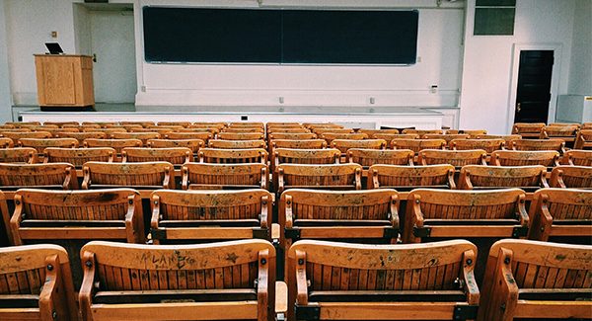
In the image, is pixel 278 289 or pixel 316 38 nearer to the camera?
pixel 278 289

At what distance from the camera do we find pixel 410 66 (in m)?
10.8

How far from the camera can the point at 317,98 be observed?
10.8m

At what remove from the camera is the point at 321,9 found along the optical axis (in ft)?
34.7

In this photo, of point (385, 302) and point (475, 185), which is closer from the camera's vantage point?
point (385, 302)

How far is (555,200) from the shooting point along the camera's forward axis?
2.34m

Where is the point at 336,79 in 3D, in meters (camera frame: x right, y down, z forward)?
(0.93, -1.84, 10.80)

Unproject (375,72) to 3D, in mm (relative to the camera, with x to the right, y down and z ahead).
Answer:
(1815, -2007, 10836)

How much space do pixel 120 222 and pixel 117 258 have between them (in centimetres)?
83

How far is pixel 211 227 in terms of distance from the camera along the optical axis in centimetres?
215

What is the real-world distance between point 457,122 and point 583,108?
2.54 meters

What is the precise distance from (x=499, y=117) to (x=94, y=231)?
10402 mm

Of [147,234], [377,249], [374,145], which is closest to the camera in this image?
[377,249]

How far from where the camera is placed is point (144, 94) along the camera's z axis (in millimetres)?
10516

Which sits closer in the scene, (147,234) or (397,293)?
(397,293)

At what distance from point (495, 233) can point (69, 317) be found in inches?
72.2

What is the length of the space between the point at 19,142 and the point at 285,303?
11.2ft

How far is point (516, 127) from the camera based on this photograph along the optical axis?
6.65 metres

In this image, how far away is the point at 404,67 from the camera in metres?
10.8

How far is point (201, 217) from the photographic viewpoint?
2205 mm

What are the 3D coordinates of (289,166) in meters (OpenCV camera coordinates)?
(-0.04, 0.04, 2.88)

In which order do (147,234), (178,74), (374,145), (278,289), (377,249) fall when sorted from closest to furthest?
(377,249), (278,289), (147,234), (374,145), (178,74)

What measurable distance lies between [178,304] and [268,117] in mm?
7820
